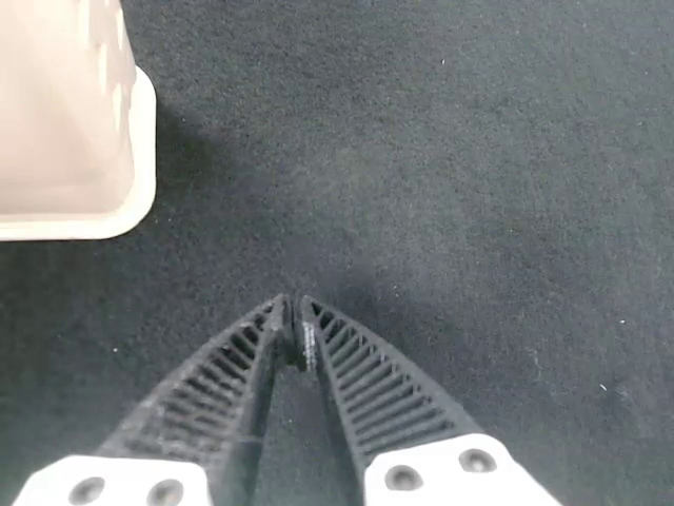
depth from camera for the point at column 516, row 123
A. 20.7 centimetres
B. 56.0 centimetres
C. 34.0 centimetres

A. 20.7 centimetres

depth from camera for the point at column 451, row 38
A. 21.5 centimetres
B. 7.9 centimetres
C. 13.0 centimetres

A. 21.5 centimetres

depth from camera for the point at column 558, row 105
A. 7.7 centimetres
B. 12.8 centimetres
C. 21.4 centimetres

C. 21.4 centimetres

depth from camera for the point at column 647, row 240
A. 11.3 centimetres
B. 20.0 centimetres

B. 20.0 centimetres

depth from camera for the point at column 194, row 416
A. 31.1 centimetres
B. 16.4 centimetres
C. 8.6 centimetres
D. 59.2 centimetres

C. 8.6 centimetres

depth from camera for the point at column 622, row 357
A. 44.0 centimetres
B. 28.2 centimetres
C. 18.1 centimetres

C. 18.1 centimetres

